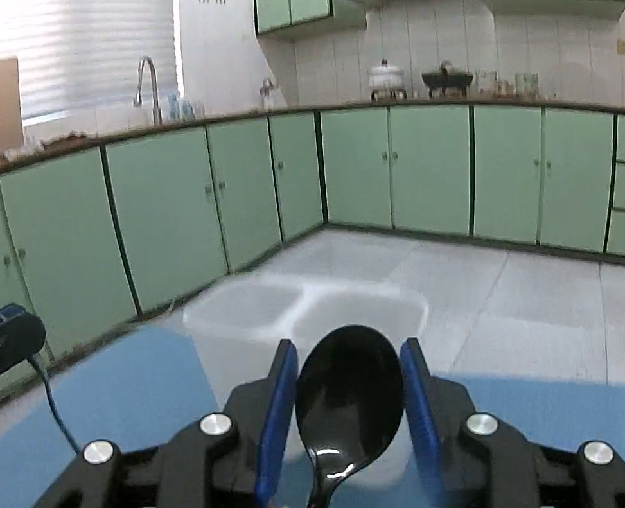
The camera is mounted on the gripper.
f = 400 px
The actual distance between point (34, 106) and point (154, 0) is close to 93 cm.
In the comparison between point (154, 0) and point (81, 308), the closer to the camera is point (81, 308).
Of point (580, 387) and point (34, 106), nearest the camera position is point (580, 387).
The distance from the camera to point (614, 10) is 131 cm.
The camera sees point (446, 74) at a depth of 193 cm.
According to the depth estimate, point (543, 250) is 177 cm from the camera.
